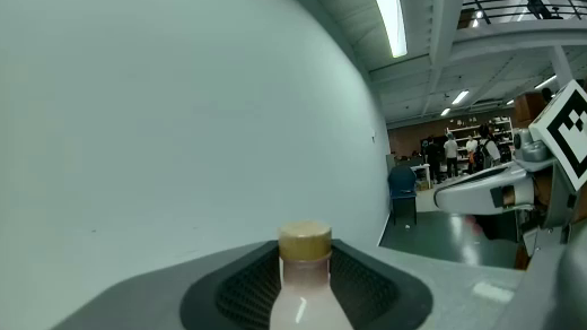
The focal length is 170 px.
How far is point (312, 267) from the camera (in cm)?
8.7
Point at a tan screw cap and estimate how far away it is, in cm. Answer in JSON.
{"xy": [303, 240], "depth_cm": 8.9}
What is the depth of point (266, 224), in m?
0.483
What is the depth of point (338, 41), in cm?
148.4
